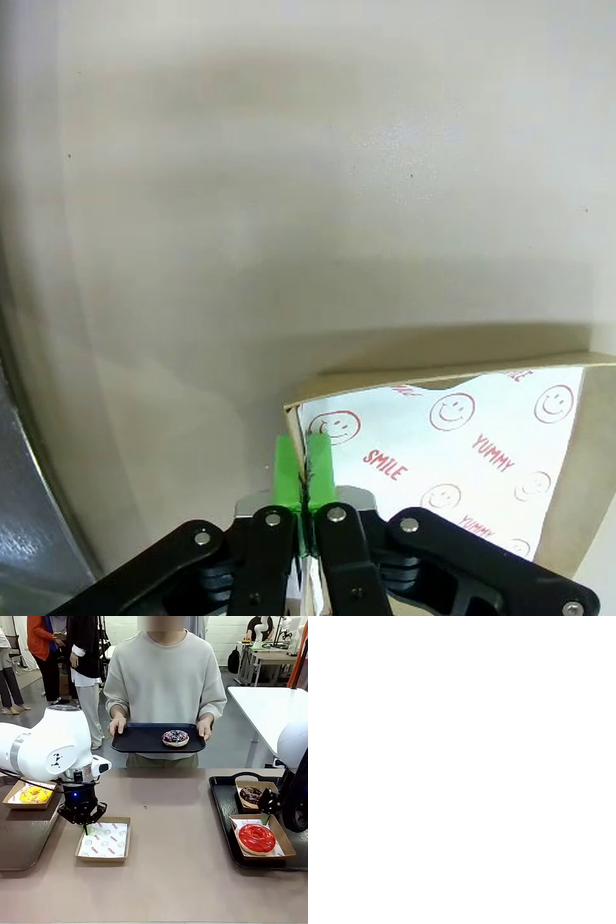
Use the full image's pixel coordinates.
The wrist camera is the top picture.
1. In terms of depth, which comes first from the camera: pixel column 194, row 455 or pixel column 164, row 190? Return JSON.
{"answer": "pixel column 164, row 190"}
2. Please compute the straight-line distance between the empty paper-lined cardboard box seen at column 475, row 436 and pixel column 194, row 455. (Unit: m) Return JSON.
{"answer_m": 0.110}
3. Depth check: which is nearer the camera, pixel column 80, row 518 or pixel column 49, row 333? Return JSON.
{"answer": "pixel column 49, row 333"}
4. For this image, determine the depth of the empty paper-lined cardboard box seen at column 475, row 436. (Unit: m) Return JSON.
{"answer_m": 0.168}
5. Is pixel column 528, row 587 located more distant from the camera compared to pixel column 592, row 429? Return JSON.
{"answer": false}
6. At what distance from the camera does pixel column 471, row 393 appear? (Unit: m) Return JSON.
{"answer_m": 0.160}
